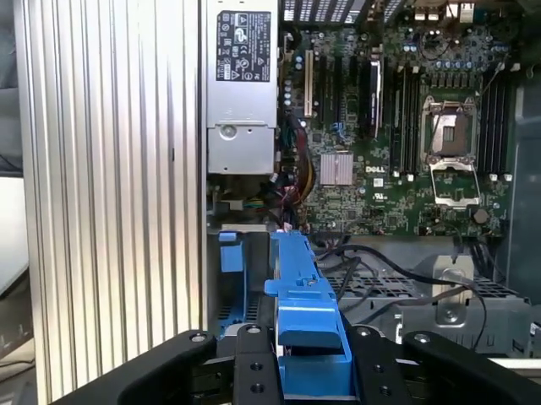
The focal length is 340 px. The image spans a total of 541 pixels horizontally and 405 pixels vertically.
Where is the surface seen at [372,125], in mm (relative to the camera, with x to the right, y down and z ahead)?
(121, -97, 396)

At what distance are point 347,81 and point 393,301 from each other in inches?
11.69

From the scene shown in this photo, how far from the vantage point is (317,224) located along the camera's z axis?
481 millimetres

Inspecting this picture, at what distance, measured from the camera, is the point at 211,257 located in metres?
0.343

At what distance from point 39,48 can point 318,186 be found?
46.4 centimetres

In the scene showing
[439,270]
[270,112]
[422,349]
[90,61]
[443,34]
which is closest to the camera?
[422,349]

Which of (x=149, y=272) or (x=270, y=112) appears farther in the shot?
(x=149, y=272)

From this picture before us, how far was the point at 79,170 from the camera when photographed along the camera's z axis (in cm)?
50.9

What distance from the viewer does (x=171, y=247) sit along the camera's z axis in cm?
51.6

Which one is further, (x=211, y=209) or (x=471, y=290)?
(x=471, y=290)

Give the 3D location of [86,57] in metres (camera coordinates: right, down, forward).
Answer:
(-0.272, -0.222, 0.492)

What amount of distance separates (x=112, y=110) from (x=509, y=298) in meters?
0.594

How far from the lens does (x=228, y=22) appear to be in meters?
0.313

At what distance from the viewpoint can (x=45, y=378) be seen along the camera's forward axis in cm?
52.5

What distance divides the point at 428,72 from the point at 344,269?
302 mm

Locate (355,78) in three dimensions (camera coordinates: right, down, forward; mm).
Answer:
(118, -178, 462)

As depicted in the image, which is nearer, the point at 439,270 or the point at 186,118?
the point at 439,270

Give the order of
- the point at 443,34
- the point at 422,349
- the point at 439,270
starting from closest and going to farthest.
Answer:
1. the point at 422,349
2. the point at 439,270
3. the point at 443,34

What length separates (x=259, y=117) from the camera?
321 mm

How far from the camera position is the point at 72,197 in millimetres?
512

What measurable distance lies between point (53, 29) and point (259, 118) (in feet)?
1.297

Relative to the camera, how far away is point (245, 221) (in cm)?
36.0

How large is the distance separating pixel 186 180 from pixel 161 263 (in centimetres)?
13.5
